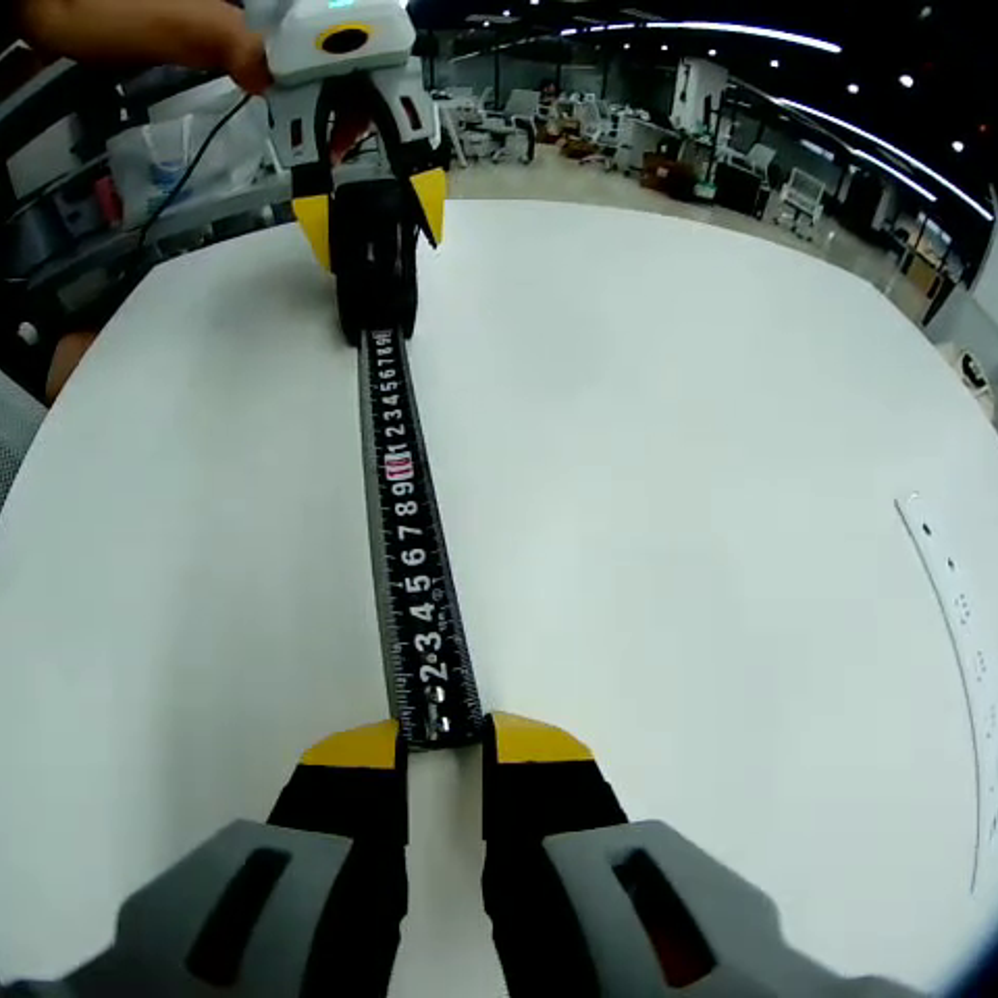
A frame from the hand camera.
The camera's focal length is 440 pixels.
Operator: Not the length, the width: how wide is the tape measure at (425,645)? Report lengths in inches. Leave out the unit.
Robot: 0.9
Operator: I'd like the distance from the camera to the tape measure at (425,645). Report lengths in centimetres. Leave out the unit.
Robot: 12.5
